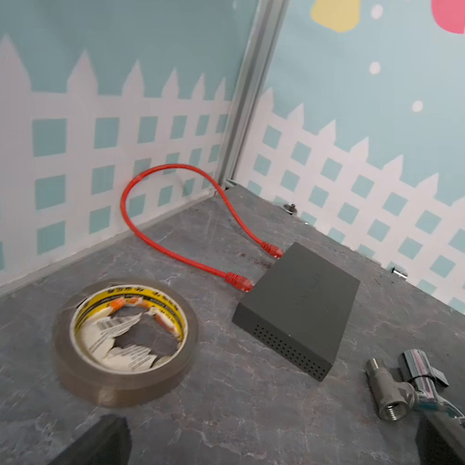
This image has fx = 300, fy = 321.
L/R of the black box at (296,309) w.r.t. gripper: right
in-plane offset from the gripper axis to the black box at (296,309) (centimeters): right: 2.9 and down: 9.0
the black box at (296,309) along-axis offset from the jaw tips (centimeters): 19.2
